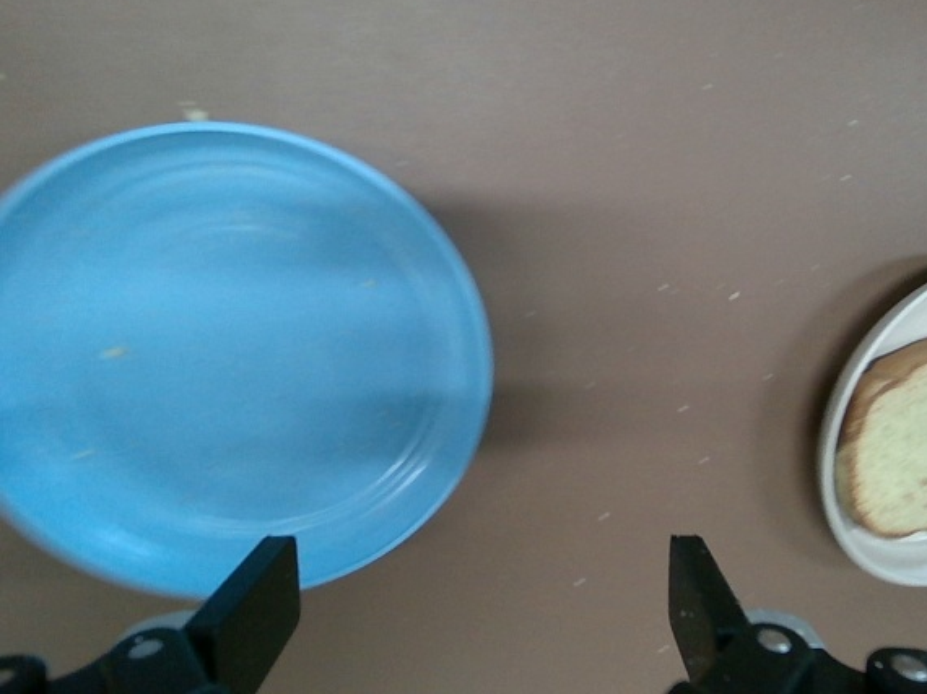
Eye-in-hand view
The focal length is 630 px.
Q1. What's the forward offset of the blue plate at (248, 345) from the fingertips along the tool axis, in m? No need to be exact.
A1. 0.10 metres

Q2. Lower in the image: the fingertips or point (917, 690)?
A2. point (917, 690)

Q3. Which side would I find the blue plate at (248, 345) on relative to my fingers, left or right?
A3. left

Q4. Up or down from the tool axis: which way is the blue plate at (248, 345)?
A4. up

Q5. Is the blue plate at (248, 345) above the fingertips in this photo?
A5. yes

